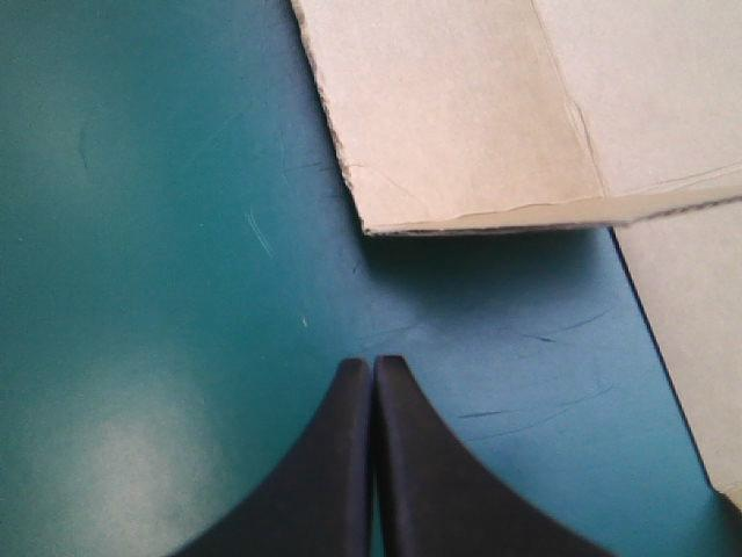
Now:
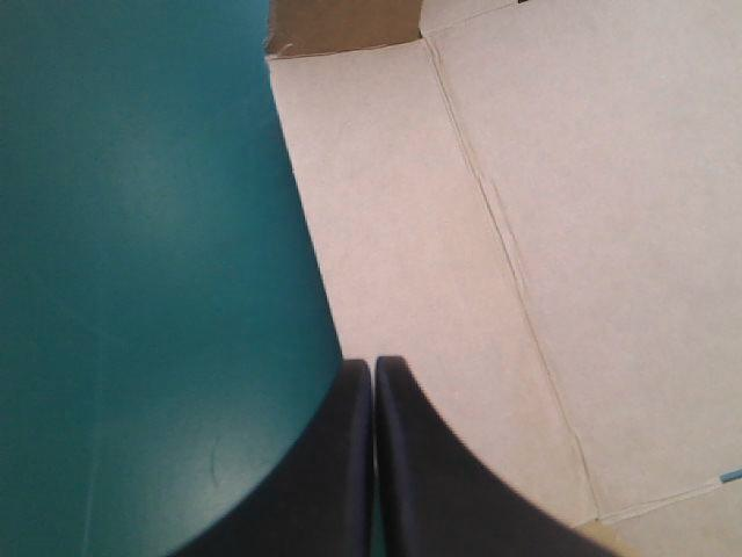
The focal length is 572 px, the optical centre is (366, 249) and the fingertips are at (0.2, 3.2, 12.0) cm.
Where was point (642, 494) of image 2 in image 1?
[661, 172]
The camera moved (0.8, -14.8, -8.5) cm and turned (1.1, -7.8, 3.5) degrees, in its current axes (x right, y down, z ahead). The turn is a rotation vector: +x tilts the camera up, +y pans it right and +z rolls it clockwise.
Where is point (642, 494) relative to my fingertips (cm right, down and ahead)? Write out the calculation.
Match in image 1: (661, 172)
Lens distortion: small
Without the rotation = (661, 172) rotated by (-1.1, 7.8, -3.5) degrees = (761, 155)
Parallax in y = 155 − 494 = -339 px
Pixels from centre = 155 − 249 = -94 px
Depth = (focal length × move down − pixels from centre × move ahead) ÷ parallax = (572 × (-14.8) − (-94) × (-8.5)) ÷ (-339) = (-8465.6 − 799) ÷ (-339) = -9264.6 ÷ (-339) = 27.3 cm
Right of the camera ≈ 13.0 cm
Down from the camera ≈ 11.6 cm
Offset = (right, down, depth) − fingertips = (13.0, 11.6, 27.3) − (0.2, 3.2, 12.0) = (12.8, 8.4, 15.3) cm
Between the fingers? no
